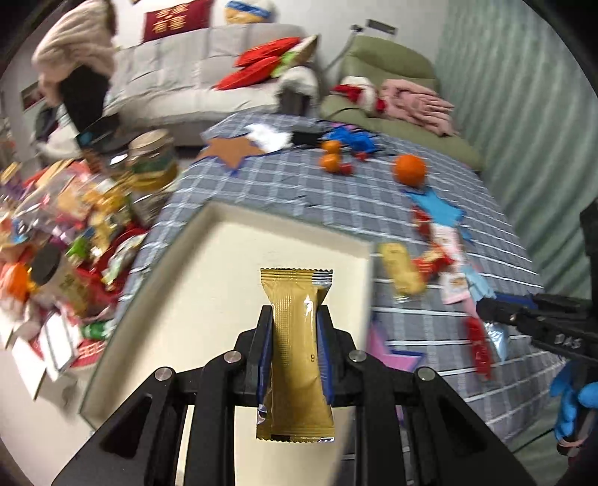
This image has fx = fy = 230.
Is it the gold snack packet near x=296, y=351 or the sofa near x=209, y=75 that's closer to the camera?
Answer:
The gold snack packet.
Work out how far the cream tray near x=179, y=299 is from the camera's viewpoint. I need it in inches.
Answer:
8.5 in.
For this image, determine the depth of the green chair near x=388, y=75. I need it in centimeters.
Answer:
114.0 cm.
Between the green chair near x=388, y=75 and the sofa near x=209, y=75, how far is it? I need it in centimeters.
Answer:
130.3 cm.
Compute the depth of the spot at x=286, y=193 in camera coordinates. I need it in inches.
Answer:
13.6 in.
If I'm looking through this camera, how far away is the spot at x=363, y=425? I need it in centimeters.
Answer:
4.7 cm.
